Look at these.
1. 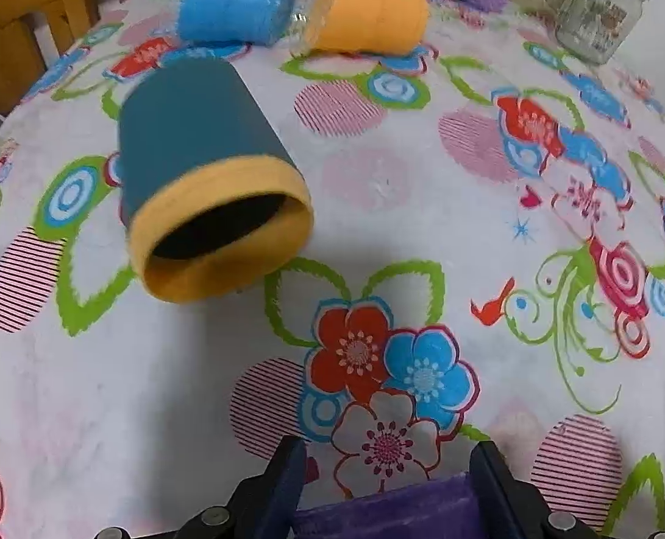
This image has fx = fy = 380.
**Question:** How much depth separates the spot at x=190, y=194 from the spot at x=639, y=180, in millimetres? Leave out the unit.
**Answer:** 120

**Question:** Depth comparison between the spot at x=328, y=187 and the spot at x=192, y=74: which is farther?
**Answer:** spot at x=328, y=187

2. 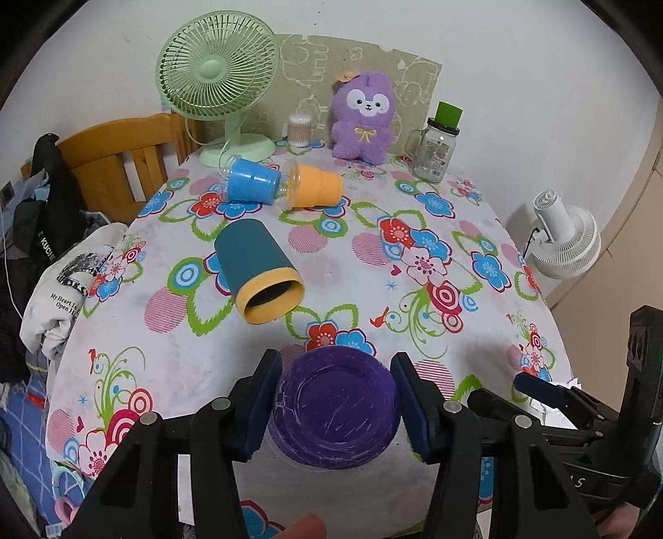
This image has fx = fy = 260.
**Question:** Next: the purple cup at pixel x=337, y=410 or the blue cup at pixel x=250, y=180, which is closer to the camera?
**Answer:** purple cup

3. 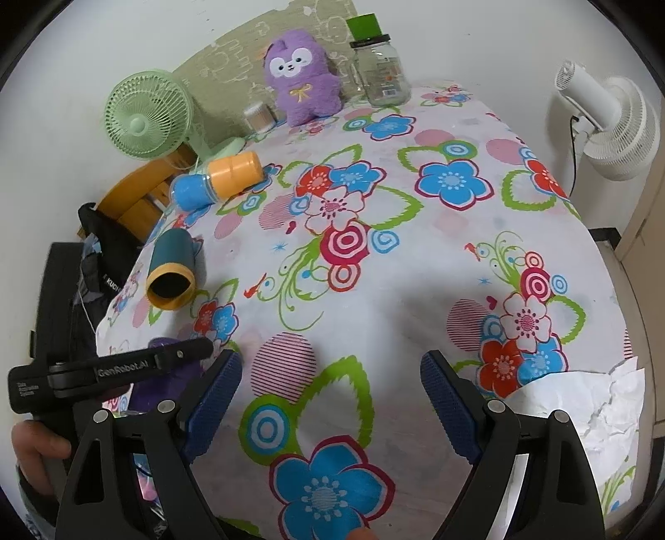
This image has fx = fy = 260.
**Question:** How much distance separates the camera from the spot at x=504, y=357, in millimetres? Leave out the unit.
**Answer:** 130

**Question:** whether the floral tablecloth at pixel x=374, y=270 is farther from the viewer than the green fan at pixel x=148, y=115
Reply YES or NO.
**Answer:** NO.

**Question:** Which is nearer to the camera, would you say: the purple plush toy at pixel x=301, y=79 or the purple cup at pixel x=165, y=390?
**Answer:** purple cup

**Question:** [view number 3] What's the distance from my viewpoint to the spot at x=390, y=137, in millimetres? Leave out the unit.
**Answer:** 307

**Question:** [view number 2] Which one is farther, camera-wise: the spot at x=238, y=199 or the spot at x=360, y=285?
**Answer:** spot at x=238, y=199

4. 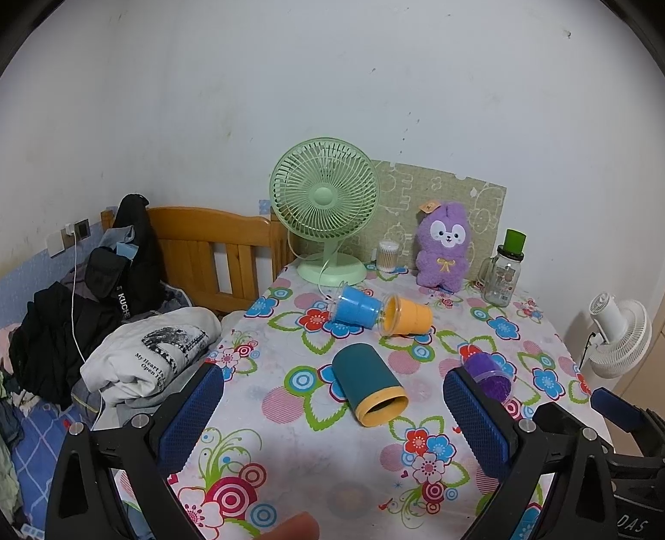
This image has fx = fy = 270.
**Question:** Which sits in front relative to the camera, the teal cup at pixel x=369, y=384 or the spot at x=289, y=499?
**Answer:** spot at x=289, y=499

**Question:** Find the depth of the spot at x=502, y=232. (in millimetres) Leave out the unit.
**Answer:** 628

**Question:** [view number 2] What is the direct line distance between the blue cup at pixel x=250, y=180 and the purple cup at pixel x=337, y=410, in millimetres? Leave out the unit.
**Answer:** 330

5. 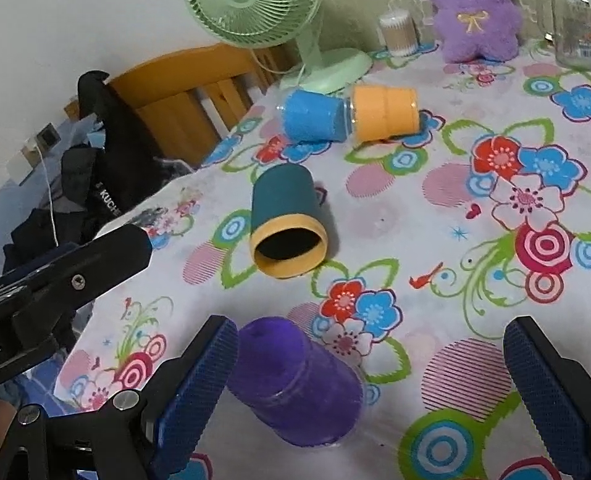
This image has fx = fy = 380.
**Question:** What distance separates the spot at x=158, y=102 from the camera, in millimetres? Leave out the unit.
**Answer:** 961

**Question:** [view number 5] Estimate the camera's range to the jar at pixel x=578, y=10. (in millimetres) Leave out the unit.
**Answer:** 311

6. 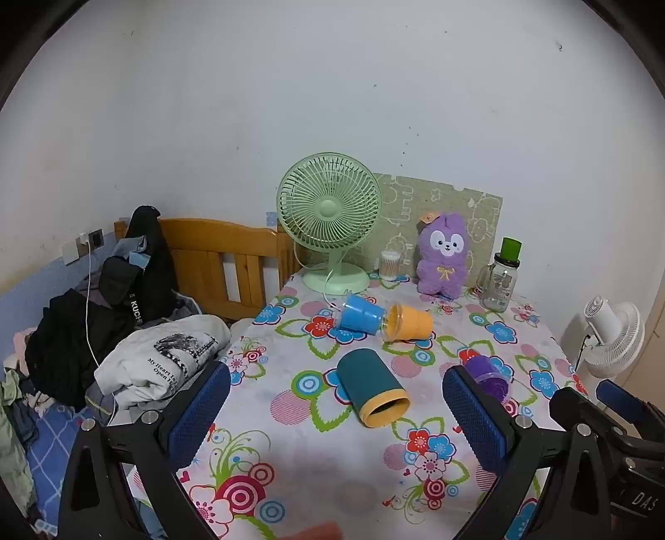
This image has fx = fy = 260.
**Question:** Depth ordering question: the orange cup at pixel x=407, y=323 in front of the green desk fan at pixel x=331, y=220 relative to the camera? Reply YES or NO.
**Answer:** YES.

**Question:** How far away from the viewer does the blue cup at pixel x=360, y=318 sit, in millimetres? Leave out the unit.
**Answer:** 458

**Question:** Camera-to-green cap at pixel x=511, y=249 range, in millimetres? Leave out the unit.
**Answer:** 503

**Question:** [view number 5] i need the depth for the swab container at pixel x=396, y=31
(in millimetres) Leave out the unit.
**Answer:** 556

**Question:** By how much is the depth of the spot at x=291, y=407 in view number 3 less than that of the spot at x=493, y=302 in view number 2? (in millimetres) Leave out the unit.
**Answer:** 142

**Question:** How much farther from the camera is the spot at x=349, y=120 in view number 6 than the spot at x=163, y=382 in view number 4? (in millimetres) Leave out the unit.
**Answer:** 168

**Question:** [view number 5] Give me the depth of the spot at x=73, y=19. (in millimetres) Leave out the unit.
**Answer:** 870

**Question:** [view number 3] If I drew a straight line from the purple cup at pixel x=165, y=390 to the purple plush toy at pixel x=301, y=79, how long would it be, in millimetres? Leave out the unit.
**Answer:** 521

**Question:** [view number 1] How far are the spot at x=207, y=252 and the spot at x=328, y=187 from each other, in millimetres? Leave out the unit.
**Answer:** 63

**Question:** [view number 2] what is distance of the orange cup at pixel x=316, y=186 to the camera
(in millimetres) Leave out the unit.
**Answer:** 332

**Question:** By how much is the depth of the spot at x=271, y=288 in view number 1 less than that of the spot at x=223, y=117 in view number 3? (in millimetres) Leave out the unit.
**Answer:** 370

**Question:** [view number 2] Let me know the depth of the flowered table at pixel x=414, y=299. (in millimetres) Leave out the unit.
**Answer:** 292

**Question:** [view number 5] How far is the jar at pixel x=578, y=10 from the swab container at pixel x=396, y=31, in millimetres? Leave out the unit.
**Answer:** 311

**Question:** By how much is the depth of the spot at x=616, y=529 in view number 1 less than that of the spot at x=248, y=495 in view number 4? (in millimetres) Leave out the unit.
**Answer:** 80

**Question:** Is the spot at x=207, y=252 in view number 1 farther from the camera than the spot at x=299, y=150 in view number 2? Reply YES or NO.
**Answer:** NO.

